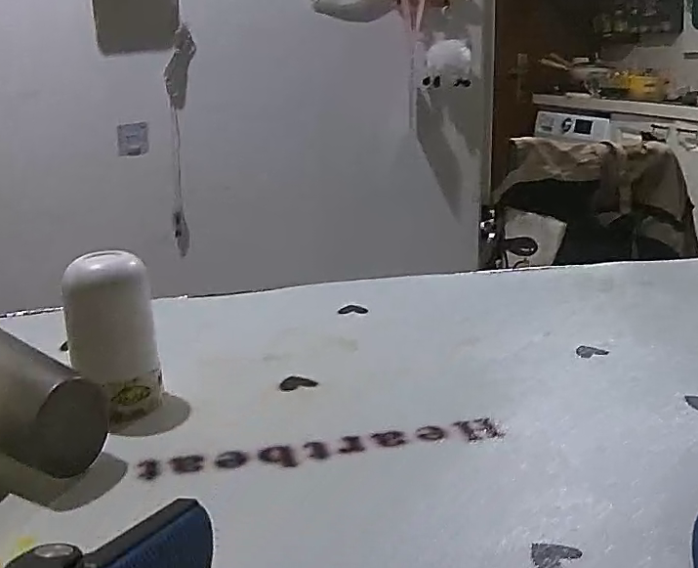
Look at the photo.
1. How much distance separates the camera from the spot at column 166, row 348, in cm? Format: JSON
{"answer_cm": 60.2}
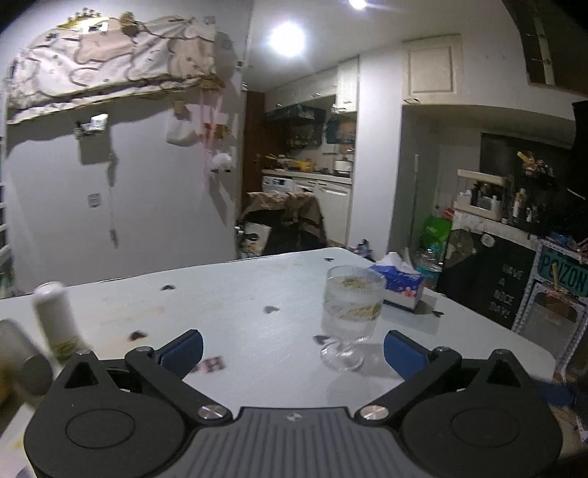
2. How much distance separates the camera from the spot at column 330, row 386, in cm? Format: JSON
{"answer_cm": 31.8}
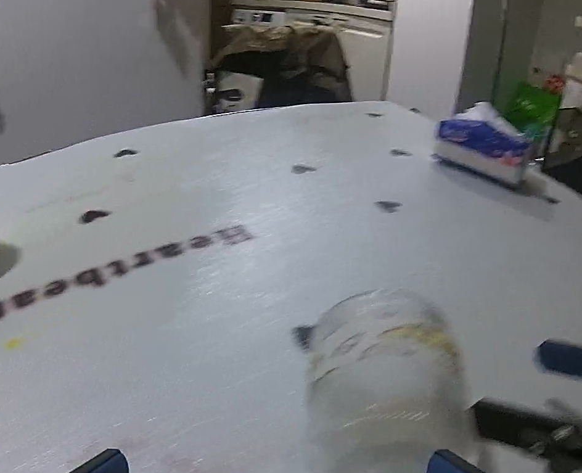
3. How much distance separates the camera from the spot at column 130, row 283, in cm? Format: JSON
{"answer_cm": 32.6}
